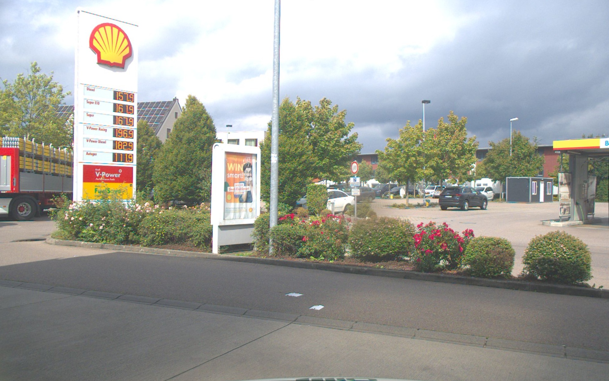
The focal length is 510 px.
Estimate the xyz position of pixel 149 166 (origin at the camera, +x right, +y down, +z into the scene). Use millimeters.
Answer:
(-11676, -1476, 37452)

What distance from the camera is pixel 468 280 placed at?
8692 millimetres

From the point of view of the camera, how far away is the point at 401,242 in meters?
10.2

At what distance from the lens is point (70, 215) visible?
14837 millimetres

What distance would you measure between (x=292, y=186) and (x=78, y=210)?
42.8 ft

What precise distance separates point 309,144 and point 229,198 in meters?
16.9

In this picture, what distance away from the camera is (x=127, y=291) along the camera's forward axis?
318 inches

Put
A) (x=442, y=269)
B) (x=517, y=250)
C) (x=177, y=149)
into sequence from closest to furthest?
1. (x=517, y=250)
2. (x=442, y=269)
3. (x=177, y=149)

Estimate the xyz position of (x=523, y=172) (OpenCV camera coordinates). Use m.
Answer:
(22.45, -1.50, 53.82)

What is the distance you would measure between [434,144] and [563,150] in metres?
19.0

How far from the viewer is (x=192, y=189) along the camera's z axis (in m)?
32.0

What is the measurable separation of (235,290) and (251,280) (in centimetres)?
84

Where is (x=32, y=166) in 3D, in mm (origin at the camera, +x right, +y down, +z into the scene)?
(-13318, -951, 24604)

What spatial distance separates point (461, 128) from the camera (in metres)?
43.0

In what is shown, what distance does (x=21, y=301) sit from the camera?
24.2 ft

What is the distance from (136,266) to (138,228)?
4.06m

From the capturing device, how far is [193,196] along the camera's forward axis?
3231 centimetres

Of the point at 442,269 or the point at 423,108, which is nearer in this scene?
the point at 442,269

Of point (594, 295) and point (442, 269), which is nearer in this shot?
point (594, 295)

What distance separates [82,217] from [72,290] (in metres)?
7.29

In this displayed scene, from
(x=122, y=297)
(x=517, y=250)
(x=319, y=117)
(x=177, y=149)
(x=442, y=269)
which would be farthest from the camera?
(x=177, y=149)

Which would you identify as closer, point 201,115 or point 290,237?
point 290,237

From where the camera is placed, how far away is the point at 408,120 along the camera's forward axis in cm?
3861
